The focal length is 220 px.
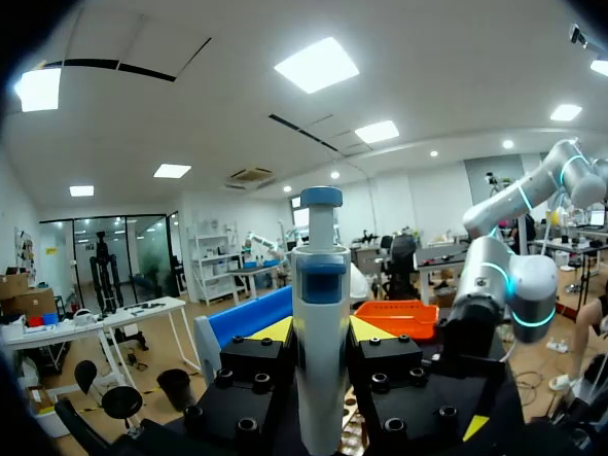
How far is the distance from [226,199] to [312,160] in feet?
8.127

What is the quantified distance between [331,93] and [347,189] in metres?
3.753

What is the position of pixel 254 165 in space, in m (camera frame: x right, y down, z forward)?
(-0.933, -1.177, 3.921)

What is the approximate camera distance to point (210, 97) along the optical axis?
180.4cm

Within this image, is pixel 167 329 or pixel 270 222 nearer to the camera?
pixel 167 329

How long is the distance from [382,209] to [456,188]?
1992mm

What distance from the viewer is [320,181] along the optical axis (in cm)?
543.4

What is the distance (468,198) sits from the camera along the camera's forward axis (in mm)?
4132

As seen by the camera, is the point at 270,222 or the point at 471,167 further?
the point at 270,222

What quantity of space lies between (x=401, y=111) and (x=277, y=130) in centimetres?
173.3

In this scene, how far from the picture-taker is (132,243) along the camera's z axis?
4287mm

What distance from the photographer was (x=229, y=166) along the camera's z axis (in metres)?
3.749

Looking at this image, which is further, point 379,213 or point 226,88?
point 379,213

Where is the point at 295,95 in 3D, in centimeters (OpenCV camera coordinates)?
(-11.3, -144.4, 206.4)

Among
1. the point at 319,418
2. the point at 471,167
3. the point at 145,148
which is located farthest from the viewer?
the point at 471,167

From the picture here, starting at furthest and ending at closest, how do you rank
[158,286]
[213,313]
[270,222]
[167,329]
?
[270,222] → [158,286] → [213,313] → [167,329]

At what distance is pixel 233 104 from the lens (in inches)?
79.73

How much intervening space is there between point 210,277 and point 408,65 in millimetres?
4896

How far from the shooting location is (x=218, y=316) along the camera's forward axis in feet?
1.123

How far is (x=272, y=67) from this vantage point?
1569 mm

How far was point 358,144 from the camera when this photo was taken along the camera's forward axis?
141.24 inches

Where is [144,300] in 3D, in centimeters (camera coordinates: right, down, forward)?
(-413.2, 176.5, 428.2)

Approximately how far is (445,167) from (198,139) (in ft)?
17.152
